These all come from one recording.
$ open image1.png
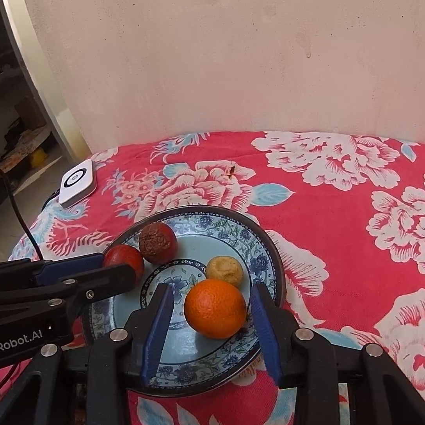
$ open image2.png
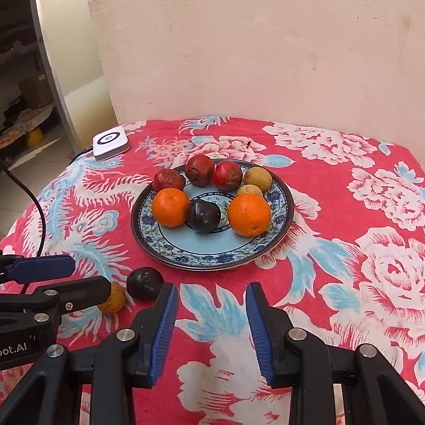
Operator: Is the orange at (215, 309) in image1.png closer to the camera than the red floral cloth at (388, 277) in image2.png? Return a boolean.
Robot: true
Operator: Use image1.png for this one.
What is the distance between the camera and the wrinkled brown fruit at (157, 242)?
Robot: 0.166 meters
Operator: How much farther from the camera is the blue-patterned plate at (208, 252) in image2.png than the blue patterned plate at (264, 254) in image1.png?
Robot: 0.033 meters
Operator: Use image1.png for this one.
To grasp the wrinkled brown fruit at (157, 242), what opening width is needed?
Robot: 0.029 meters
